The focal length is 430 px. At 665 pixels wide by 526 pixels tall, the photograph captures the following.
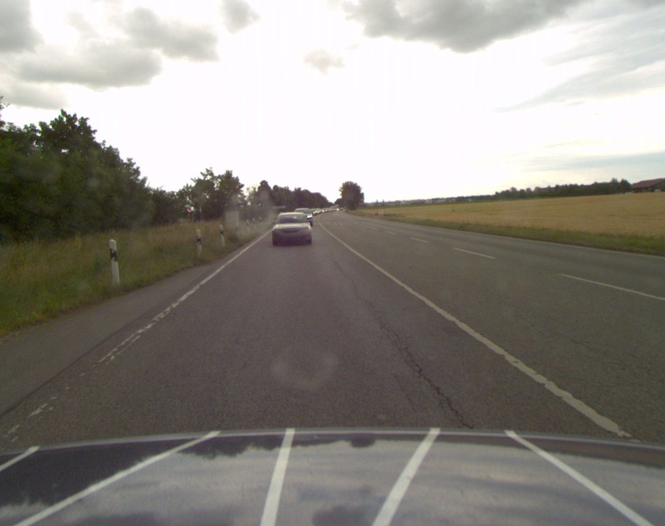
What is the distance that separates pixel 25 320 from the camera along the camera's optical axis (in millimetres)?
6758

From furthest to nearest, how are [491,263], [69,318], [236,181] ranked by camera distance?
[236,181]
[491,263]
[69,318]

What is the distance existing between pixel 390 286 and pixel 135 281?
570cm

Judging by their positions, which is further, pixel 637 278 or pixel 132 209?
pixel 132 209

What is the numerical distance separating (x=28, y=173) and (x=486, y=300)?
74.4ft

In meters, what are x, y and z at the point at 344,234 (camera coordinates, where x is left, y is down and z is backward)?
(-0.60, -1.78, -25.91)

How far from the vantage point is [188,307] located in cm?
754

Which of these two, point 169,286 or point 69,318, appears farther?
point 169,286

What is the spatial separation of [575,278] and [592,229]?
14122mm

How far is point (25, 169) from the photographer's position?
66.0 ft

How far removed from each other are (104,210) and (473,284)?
28209 mm

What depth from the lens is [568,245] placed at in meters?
16.2

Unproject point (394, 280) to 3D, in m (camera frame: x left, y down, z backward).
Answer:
(-1.31, 0.35, -9.78)

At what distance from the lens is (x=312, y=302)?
772 centimetres

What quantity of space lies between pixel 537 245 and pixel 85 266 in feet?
51.9

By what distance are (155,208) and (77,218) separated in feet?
40.6

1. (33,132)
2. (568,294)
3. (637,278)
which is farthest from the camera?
(33,132)

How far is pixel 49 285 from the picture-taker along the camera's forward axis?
8.62m

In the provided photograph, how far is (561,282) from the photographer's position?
9318 mm

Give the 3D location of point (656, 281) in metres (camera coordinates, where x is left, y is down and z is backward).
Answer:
(-6.25, 0.30, -9.15)

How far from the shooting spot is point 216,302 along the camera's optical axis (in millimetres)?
7895

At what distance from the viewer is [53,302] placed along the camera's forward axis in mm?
7874

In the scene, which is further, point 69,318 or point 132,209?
point 132,209
